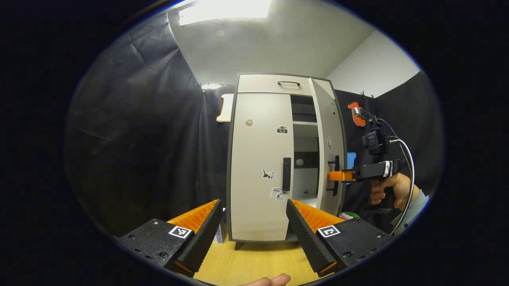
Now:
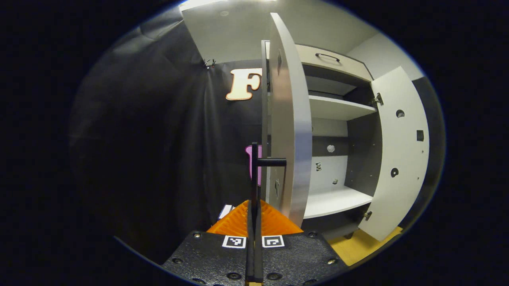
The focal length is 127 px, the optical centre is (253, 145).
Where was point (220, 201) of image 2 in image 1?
hidden
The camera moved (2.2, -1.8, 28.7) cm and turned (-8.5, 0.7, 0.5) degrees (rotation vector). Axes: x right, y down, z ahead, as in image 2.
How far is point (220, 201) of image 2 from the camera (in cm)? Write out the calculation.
Same point in image 1: hidden, so can't triangulate
Estimated depth: about 73.1 cm
